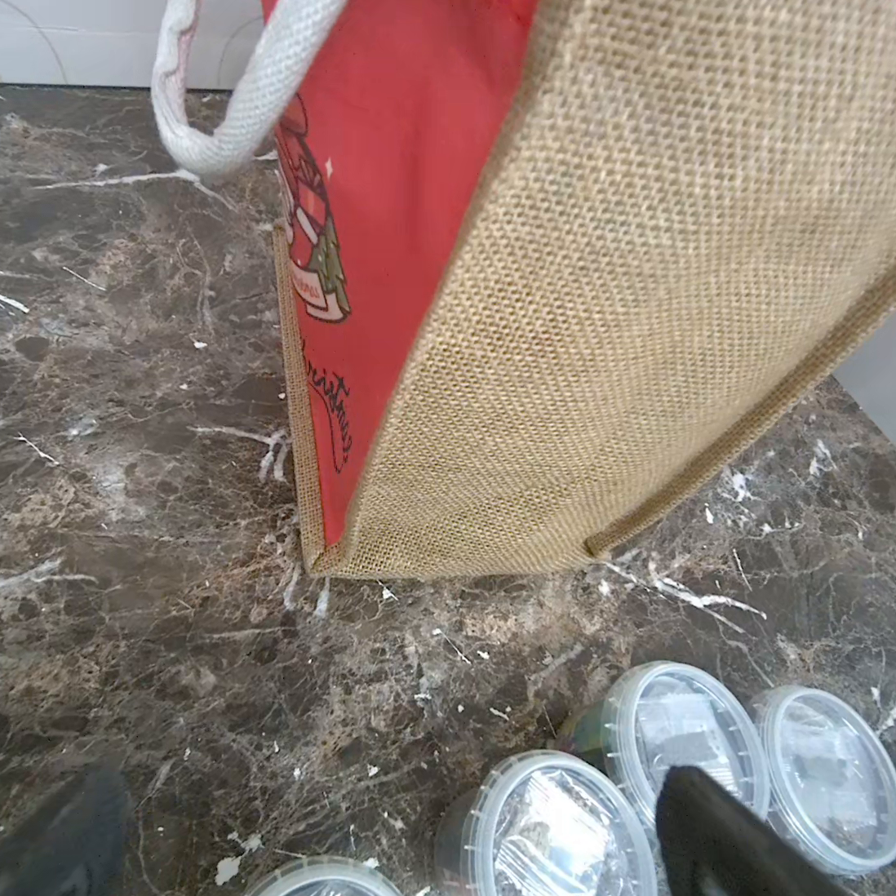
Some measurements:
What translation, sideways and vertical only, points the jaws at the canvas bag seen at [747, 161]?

9 centimetres right / 9 centimetres up

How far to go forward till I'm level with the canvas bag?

9 centimetres

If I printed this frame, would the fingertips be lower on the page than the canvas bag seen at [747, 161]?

yes

